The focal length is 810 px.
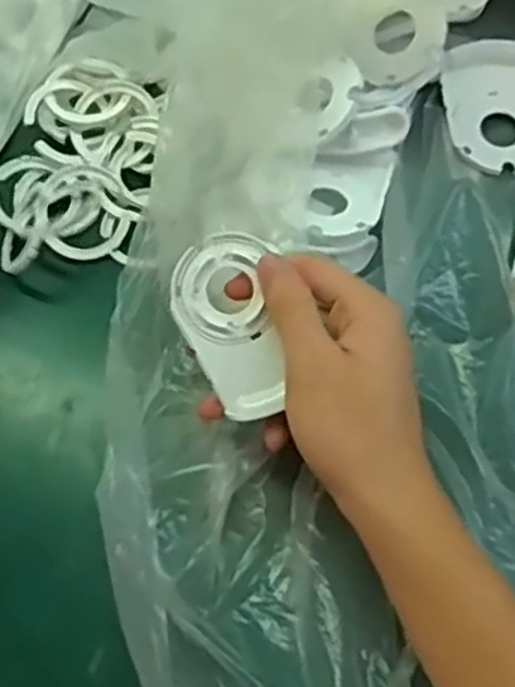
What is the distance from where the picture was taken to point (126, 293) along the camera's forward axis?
0.40m

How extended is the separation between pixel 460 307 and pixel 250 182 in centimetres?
12.5

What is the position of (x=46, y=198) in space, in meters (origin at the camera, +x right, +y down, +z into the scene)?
(-0.117, -0.080, 0.446)

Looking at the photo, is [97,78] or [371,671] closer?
[371,671]

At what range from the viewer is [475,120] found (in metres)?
0.47

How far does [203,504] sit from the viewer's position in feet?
1.22

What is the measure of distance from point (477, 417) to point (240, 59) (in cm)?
21.6

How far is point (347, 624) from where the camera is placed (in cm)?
34.5

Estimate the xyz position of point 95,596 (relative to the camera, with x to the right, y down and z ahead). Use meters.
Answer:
(-0.074, 0.115, 0.370)

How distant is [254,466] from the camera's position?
1.239ft

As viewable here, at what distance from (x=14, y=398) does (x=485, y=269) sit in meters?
0.25

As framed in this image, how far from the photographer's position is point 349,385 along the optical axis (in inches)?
13.22

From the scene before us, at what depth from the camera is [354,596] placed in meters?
0.35

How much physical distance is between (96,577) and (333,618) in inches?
4.37

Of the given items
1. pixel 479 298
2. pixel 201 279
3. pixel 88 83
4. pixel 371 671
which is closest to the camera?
pixel 371 671

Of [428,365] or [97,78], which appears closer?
[428,365]

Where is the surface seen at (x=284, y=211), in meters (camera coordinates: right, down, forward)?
(0.013, -0.066, 0.405)

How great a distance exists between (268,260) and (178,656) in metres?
0.18

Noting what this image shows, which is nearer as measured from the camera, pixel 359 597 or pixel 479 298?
pixel 359 597

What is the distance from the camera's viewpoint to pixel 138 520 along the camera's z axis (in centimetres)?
34.8

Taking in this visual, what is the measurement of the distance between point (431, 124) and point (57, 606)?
32.6 cm

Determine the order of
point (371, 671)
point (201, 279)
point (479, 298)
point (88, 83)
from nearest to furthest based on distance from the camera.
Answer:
point (371, 671) → point (201, 279) → point (479, 298) → point (88, 83)

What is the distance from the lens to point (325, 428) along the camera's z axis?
335 mm
